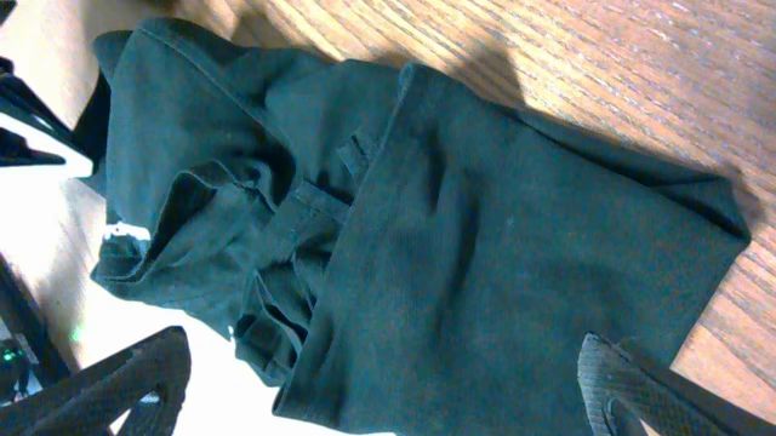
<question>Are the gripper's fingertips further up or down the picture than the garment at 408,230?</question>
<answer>The gripper's fingertips are further down in the picture.</answer>
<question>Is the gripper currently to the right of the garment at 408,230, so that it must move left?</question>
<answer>No.</answer>
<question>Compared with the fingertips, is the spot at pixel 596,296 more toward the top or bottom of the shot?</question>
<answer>The spot at pixel 596,296 is closer to the top edge than the fingertips.</answer>
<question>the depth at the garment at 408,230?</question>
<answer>The garment at 408,230 sits about 7.9 inches away.</answer>
